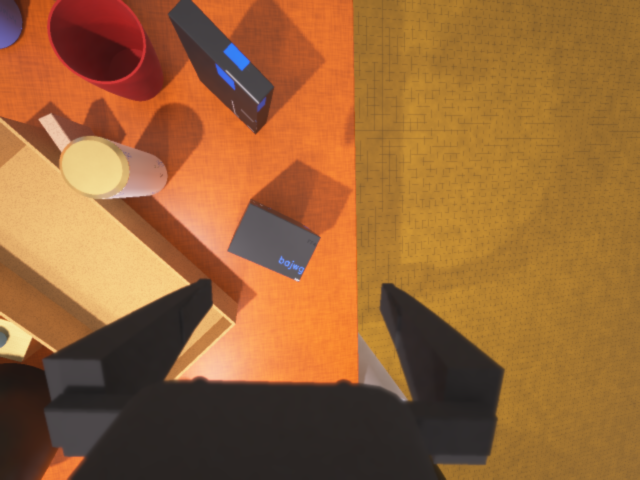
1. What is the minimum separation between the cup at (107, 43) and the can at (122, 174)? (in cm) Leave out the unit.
5.2
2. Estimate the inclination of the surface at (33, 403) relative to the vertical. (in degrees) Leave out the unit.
7
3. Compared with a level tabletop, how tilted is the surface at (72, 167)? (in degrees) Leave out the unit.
0
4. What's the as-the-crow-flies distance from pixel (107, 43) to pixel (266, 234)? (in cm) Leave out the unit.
28.4
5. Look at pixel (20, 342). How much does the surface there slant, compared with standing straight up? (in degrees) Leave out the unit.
90
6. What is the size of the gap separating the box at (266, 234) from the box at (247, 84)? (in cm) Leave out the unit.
8.5
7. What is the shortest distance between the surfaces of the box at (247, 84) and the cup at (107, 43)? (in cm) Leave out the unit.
3.3
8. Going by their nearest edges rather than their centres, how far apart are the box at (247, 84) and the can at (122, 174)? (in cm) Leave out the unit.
10.7
